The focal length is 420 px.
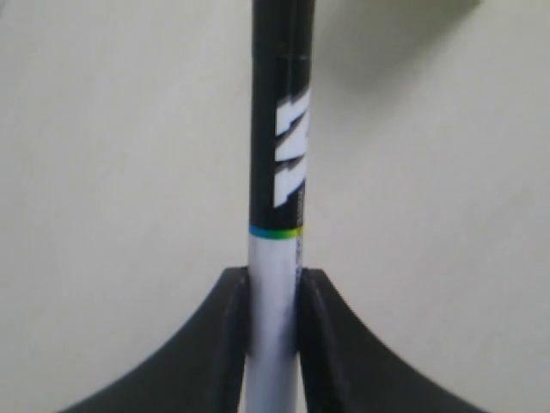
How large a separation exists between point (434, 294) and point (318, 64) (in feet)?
0.404

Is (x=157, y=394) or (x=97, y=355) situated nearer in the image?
(x=157, y=394)

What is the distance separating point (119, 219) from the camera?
0.867ft

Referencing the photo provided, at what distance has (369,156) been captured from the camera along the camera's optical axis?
0.203 m

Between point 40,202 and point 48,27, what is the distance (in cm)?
11.7

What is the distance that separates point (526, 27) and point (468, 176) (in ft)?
0.213

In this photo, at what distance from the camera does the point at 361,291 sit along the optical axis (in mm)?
206

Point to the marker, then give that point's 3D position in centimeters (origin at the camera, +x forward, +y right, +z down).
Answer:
[276, 172], at (9.3, 0.1, -0.3)

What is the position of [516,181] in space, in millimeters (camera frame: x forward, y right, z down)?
(179, 101, -3)

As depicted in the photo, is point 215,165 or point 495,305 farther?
point 215,165

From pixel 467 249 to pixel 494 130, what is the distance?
0.053 metres

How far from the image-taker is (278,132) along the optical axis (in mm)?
90

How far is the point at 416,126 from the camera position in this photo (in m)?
0.195

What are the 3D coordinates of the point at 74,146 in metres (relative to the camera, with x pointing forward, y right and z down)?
(0.278, -0.130, -0.027)

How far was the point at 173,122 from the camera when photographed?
248 millimetres

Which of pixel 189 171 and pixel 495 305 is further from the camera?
pixel 189 171

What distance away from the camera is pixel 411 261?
19.7cm

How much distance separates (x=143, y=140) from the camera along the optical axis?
0.256 meters
